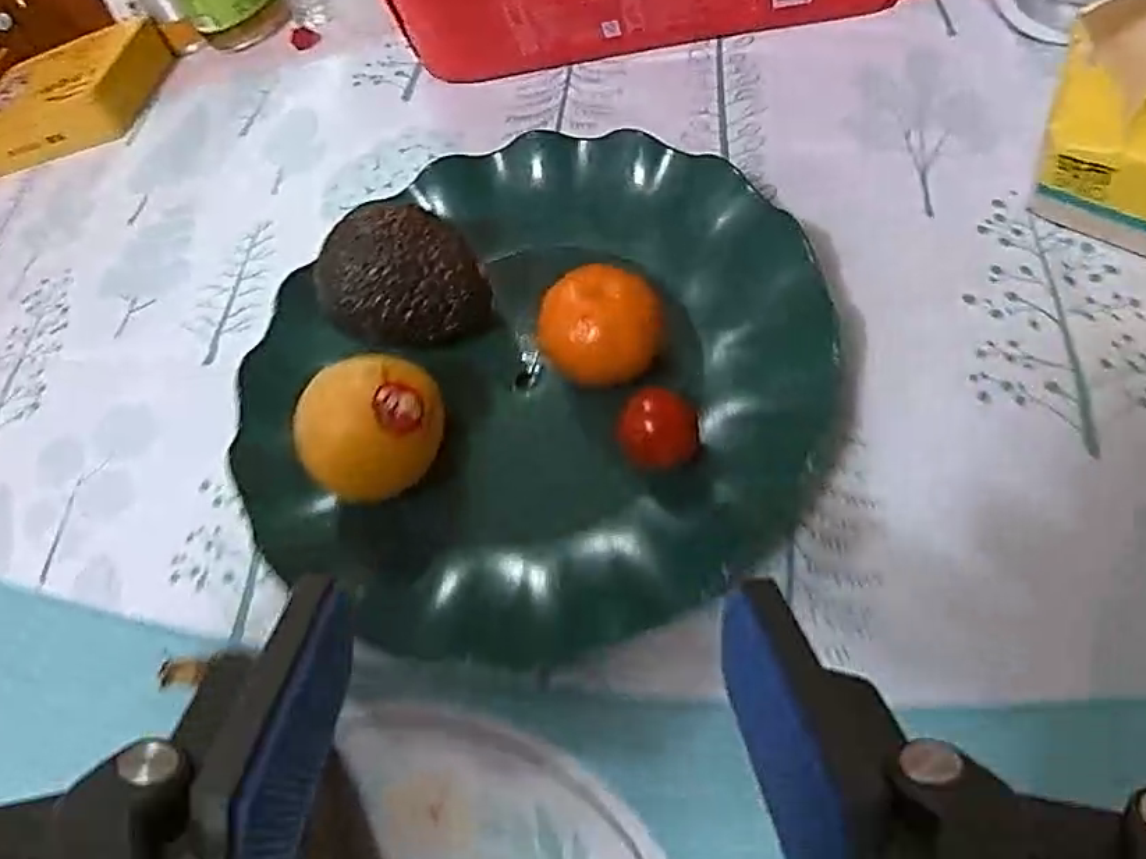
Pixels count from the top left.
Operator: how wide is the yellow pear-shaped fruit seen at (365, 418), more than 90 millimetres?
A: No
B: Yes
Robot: A: No
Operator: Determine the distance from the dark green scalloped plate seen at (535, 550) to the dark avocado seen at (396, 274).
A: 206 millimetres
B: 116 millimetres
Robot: B: 116 millimetres
